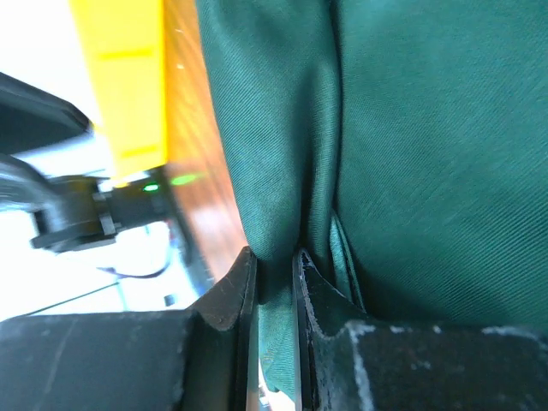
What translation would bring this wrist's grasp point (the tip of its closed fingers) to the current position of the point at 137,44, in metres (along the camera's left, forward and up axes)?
(0.106, 0.099, 0.142)

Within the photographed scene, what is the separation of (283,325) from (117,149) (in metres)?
0.277

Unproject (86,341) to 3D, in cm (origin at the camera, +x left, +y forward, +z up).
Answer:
(1.9, 3.2, -1.3)

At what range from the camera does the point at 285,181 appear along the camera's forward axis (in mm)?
115

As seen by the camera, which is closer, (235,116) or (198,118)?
(235,116)

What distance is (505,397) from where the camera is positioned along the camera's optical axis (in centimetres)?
2.9

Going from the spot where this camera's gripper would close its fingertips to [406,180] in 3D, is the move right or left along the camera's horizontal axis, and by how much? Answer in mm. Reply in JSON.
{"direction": "right", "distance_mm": 37}

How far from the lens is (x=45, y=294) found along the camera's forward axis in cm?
209.2

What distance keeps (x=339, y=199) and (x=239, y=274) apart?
0.048 meters

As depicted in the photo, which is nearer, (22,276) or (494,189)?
(494,189)

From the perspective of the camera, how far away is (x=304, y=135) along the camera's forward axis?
4.56 inches

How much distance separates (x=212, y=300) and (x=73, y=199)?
37.4cm

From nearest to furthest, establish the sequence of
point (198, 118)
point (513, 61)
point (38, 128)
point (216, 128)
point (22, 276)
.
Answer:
point (513, 61), point (38, 128), point (216, 128), point (198, 118), point (22, 276)

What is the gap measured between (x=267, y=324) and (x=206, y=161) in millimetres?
156

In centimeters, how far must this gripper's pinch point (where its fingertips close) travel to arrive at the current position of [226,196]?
10.3

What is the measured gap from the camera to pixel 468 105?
7.5cm

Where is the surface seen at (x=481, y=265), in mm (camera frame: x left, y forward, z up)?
(-48, 80, -13)

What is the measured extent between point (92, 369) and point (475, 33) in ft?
0.291

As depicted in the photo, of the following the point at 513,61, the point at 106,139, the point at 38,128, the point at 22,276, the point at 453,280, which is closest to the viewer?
the point at 513,61

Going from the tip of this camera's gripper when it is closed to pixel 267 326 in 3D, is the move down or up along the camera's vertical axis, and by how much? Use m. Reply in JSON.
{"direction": "down", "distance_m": 0.031}

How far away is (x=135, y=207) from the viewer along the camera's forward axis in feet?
1.401

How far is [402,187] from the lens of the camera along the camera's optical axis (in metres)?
0.099

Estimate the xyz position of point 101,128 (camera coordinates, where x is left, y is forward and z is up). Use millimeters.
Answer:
(160, 297, 73)

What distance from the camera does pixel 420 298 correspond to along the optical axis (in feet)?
0.325

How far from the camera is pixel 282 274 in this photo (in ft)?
0.434

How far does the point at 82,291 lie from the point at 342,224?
249.5cm

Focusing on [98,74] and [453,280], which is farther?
[98,74]
